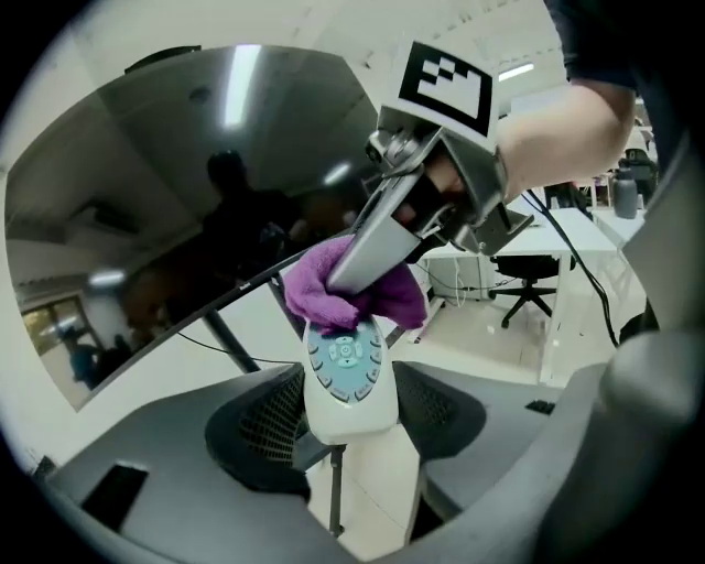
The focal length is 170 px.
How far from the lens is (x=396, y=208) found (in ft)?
0.292

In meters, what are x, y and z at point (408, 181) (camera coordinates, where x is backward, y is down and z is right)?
(-0.081, -0.055, 0.031)

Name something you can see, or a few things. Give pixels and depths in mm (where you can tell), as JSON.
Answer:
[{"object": "black office chair", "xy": [530, 292]}, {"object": "cloth", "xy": [321, 290], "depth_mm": 111}, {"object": "remote control", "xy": [348, 379], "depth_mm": 95}]

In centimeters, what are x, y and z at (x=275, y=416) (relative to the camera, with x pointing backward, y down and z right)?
(-7.3, 7.6, -4.2)

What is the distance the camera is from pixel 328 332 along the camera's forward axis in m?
0.108

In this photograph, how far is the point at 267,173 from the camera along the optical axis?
11.52 inches

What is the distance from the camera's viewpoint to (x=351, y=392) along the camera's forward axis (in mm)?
89

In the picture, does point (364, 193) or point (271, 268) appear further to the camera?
point (364, 193)

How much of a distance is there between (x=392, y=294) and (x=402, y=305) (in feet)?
0.042

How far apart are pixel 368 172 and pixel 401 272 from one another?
17.38 inches

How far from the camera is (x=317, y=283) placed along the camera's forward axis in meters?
0.111

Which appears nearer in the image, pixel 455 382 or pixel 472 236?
pixel 455 382

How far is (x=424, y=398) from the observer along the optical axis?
2.91 inches

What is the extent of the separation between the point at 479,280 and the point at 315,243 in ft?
4.142

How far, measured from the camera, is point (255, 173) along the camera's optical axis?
279 mm

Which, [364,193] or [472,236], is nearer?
[472,236]

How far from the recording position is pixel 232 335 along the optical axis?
0.403 metres

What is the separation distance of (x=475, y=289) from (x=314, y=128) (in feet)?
4.594
